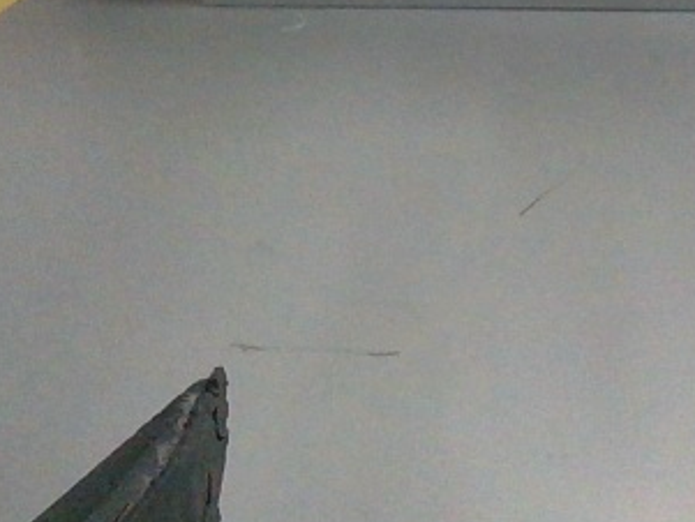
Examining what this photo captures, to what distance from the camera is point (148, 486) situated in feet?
0.287

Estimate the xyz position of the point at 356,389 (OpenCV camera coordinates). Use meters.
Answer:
(0.012, 0.127, 0.950)

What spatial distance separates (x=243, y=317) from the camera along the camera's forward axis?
1.066m

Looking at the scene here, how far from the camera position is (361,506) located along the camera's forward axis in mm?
832

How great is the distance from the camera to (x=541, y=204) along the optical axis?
3.925ft

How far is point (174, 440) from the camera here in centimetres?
9.3

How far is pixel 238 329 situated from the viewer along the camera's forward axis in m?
1.051

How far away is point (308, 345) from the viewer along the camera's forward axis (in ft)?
3.334

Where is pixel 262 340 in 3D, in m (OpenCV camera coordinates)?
(-0.087, 0.084, 1.028)

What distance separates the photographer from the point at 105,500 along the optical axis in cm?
8.7

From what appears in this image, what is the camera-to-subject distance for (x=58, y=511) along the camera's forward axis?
8.5cm
